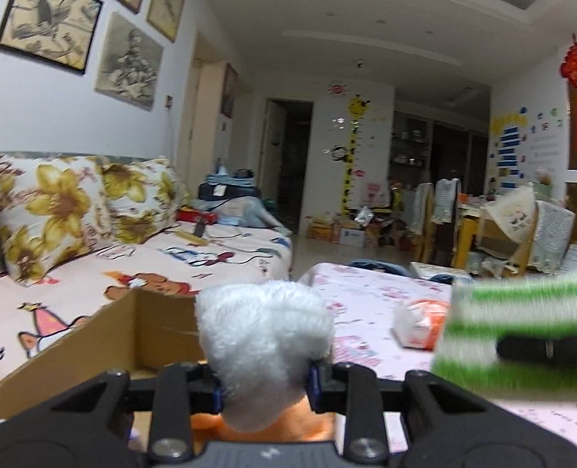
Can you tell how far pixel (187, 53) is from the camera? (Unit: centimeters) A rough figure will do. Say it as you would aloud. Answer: two hundred six centimetres
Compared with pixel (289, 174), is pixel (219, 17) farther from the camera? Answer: no
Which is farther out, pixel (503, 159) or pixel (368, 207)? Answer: pixel (368, 207)
